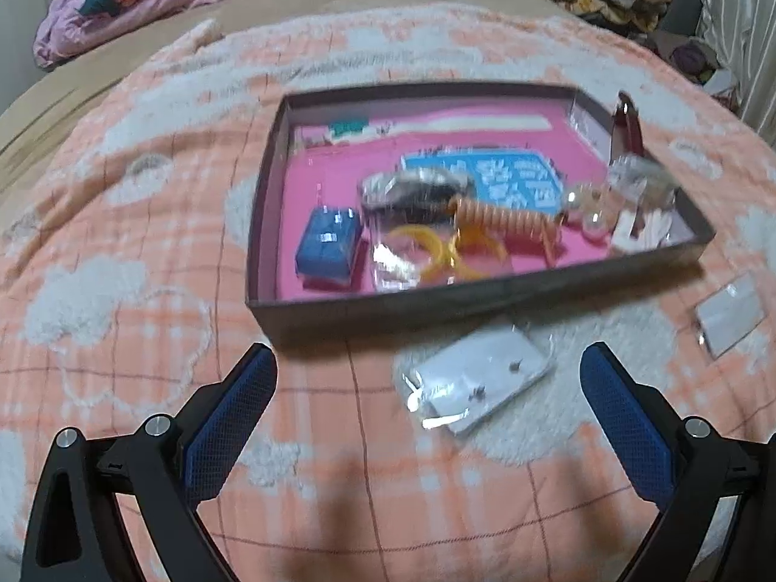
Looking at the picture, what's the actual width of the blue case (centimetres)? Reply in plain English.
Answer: Somewhere near 3.2 cm.
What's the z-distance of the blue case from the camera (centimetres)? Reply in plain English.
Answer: About 19.8 cm.
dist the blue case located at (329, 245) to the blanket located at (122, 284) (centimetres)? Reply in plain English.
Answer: roughly 16.2 cm
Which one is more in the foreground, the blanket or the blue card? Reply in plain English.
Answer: The blanket sits closer.
